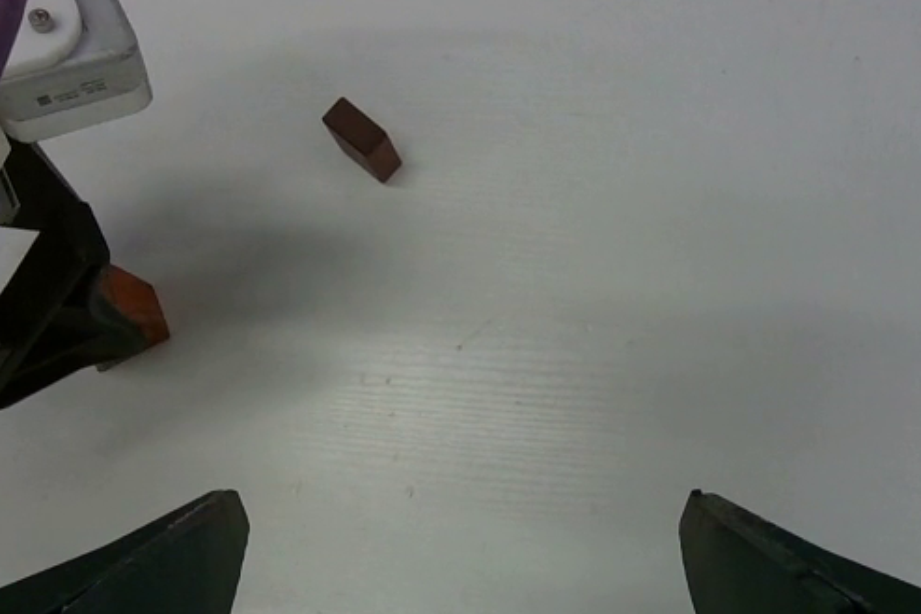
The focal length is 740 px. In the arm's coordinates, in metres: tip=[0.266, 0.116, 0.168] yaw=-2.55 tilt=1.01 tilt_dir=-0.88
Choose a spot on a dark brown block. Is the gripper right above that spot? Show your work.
Dark brown block: pixel (362, 139)
Going straight down, the gripper lands at: (524, 510)
Error right in the picture ≈ -0.065 m
Error up in the picture ≈ 0.159 m
Picture right, in the arm's axes = (cos(yaw), sin(yaw)) = (cos(-2.55), sin(-2.55)) = (-0.830, -0.558)
Picture up, in the arm's axes = (-sin(yaw), cos(yaw)) = (0.558, -0.830)
Move = error right × picture right + error up × picture up = -0.065 × (-0.830, -0.558) + 0.159 × (0.558, -0.830) = (0.143, -0.096) m
Target = tip + move = (0.266, 0.116) + (0.143, -0.096) = (0.409, 0.020) m
Length of the move = √(0.143² + (-0.096)²) = 0.172 m
Lined up (within 0.02 m)? 0.172 ≥ 0.02, so no
